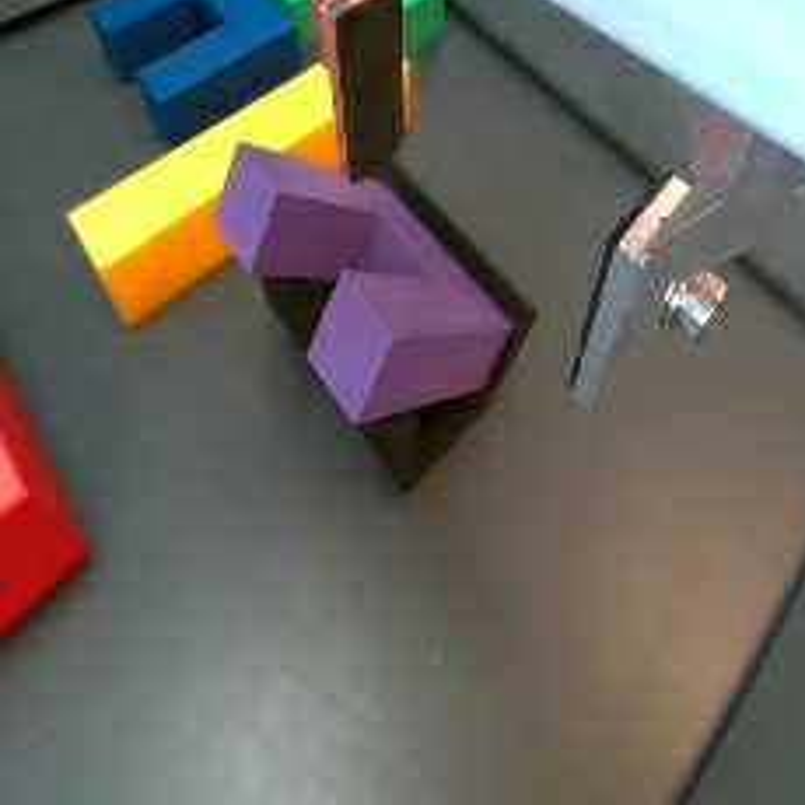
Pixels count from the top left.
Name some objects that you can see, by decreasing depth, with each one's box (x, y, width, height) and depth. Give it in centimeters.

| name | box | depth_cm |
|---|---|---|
| yellow block | [70, 66, 270, 260] | 27.5 |
| purple block | [217, 144, 161, 136] | 21.9 |
| purple block | [308, 273, 203, 151] | 18.9 |

